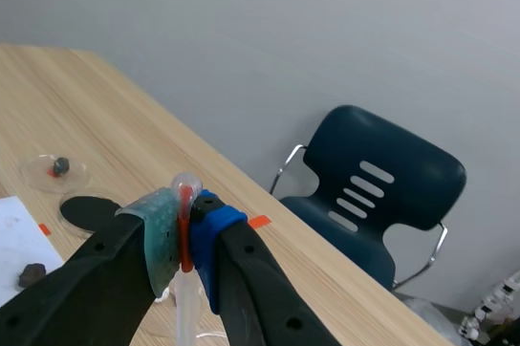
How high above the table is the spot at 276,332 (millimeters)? Its height is 283 millimeters.
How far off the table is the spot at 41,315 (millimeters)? It's 271 millimeters up.
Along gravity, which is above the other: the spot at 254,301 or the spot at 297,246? It's the spot at 254,301.
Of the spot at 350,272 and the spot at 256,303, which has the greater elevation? It's the spot at 256,303.
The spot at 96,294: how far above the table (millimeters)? Its height is 264 millimeters.
